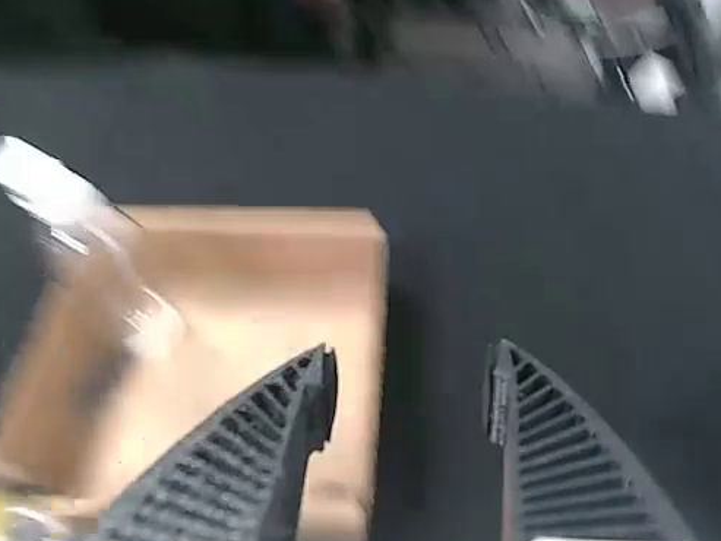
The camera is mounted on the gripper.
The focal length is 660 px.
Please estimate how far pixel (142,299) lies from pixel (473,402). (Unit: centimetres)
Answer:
17.9
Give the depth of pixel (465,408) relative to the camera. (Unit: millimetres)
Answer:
319
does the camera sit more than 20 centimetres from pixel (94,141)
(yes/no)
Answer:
yes
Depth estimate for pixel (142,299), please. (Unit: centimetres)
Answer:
35.7
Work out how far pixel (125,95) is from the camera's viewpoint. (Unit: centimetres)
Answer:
43.1
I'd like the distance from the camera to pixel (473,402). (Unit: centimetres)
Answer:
32.0
